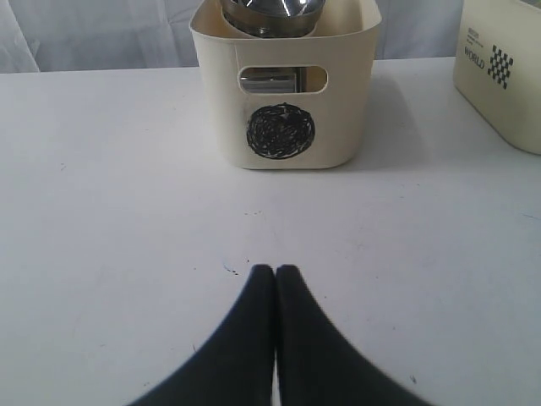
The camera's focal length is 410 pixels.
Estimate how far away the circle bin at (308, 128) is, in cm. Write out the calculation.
Real size: about 15.7 cm
Edge pixels: (204, 84), (368, 84)
Size in pixels = 368 - 204 = 164 px
Distance from the camera = focal length * real size / size in pixels = 410 * 15.7 / 164 = 39.2 cm
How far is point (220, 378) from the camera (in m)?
0.066
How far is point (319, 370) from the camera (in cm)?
6.9
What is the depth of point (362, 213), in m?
0.381
